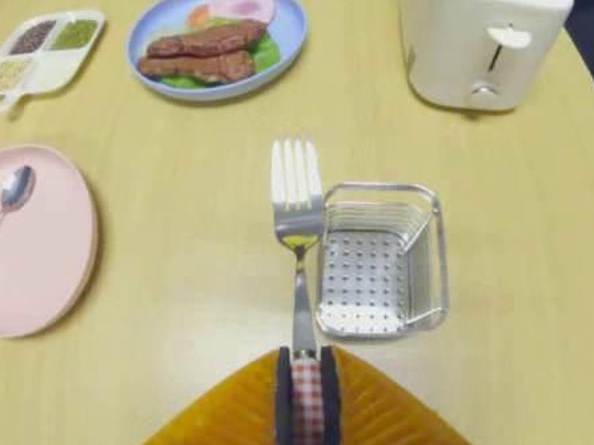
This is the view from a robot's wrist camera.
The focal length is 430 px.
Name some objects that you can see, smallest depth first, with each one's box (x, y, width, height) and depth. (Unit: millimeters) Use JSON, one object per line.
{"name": "metal wire basket", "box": [316, 183, 131, 155], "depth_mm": 316}
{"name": "brown meat", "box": [137, 51, 119, 33], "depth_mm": 411}
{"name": "brown meat", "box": [147, 20, 119, 39], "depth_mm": 422}

